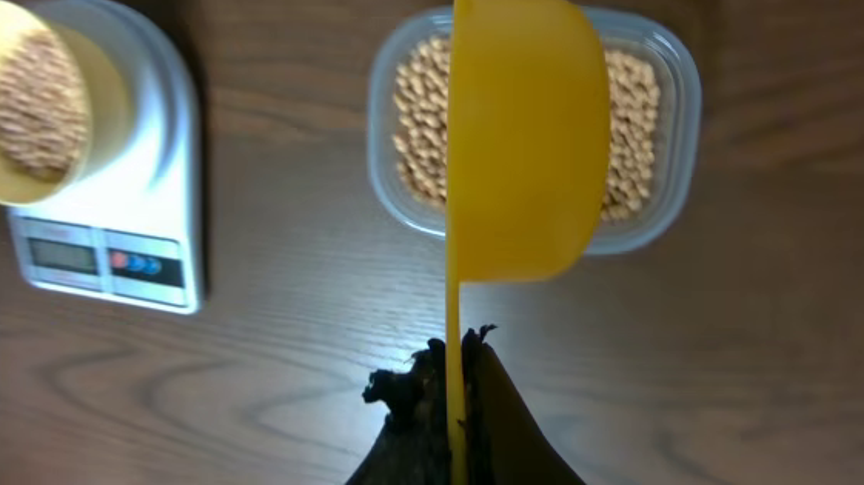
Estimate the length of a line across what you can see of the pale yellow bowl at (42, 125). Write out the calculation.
Real size ≈ 11.2 cm
Edge pixels: (42, 20), (42, 199)
Apparent size = 199 - 20 = 179 px
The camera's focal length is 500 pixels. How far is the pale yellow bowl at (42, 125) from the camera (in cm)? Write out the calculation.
Depth = focal length * real size / apparent size = 500 * 11.2 / 179 = 31.3 cm
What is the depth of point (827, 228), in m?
0.294
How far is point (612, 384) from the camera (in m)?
0.337
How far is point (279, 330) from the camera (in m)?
0.378
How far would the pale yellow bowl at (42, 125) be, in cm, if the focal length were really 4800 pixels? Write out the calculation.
Depth = focal length * real size / apparent size = 4800 * 11.2 / 179 = 300.3 cm
